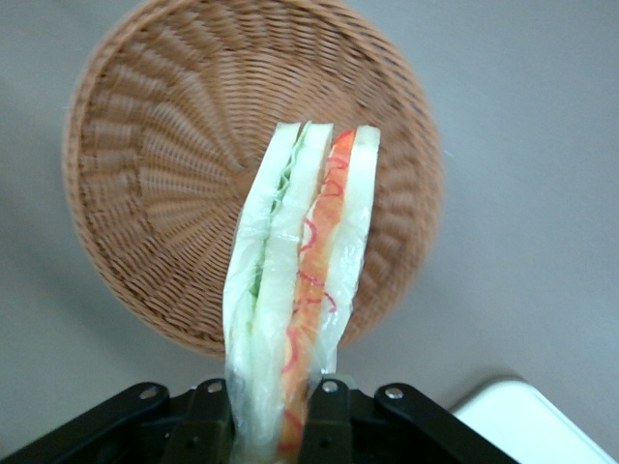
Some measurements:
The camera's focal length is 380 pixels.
Along the viewing direction, how far away is the point at (566, 307)? Tell me briefly.
About 33.3 cm from the camera.
The sandwich seen at (300, 289) or the basket seen at (145, 192), farther from camera? Tell me briefly.
The basket, it's more distant.
The point at (566, 307) is how far from the basket seen at (145, 192)? Tell me briefly.
Looks like 39.2 cm.
For the log: distance between the point at (121, 60) and the sandwich seen at (300, 289)? Tell me briefly.
Straight line: 25.3 cm.
Depth to the point at (209, 252), please. Tell me briefly.
The depth is 34.5 cm.
